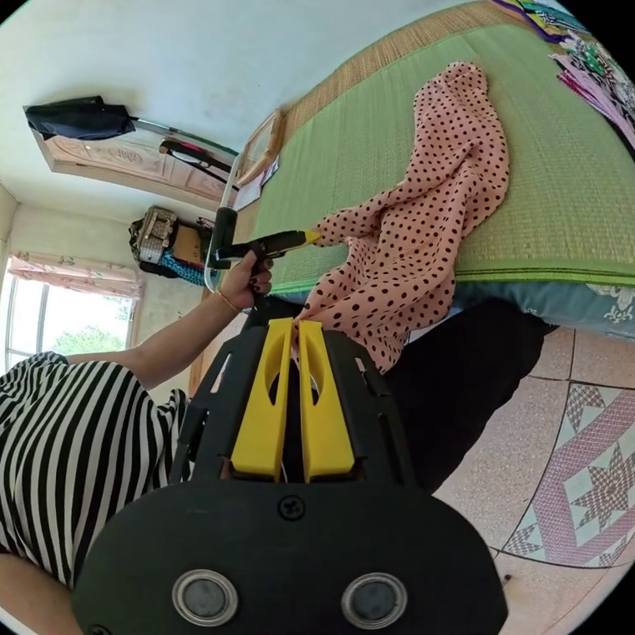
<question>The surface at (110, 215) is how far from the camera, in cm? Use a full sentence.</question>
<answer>Measured from the camera, the surface at (110, 215) is 202.0cm away.</answer>
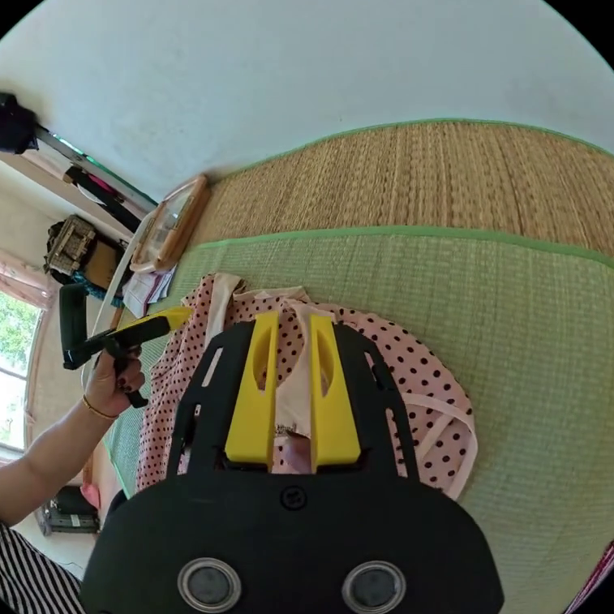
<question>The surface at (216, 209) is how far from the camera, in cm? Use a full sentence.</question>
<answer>Measured from the camera, the surface at (216, 209) is 55.0cm away.</answer>
